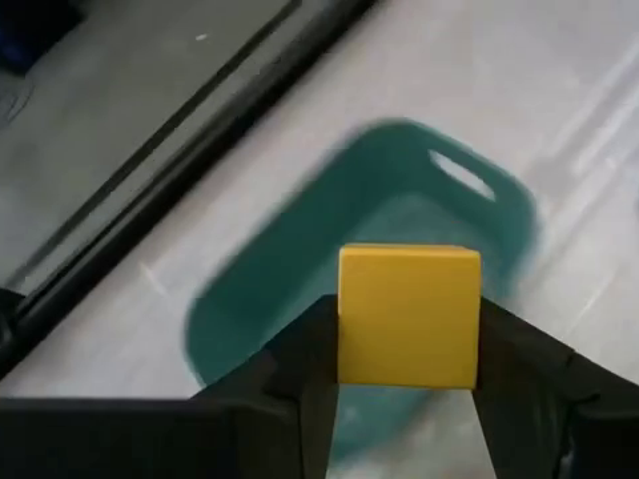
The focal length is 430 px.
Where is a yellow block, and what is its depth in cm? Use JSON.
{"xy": [408, 285], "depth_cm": 9.0}
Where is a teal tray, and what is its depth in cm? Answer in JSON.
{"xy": [405, 188], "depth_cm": 25.0}
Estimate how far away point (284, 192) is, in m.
0.297
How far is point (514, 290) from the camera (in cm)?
22.6
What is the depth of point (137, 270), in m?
0.306
